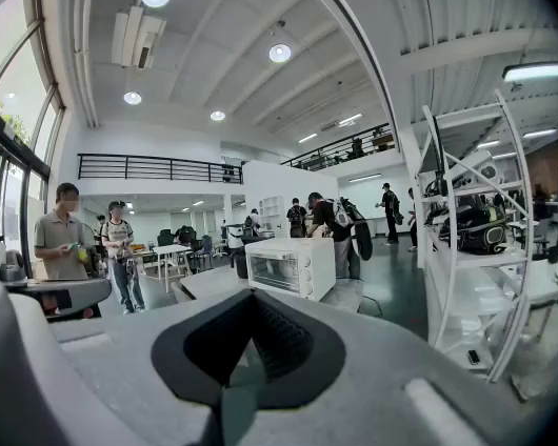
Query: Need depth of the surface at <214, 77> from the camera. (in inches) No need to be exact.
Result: 138 inches.
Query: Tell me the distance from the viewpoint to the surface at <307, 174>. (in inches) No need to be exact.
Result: 180 inches.
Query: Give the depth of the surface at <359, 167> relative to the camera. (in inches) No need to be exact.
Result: 191 inches.
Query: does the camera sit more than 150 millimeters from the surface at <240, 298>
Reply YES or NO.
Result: NO.
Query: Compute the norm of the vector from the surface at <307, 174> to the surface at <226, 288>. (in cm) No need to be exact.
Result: 427 centimeters.
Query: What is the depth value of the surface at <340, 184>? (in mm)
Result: 5559 millimeters.
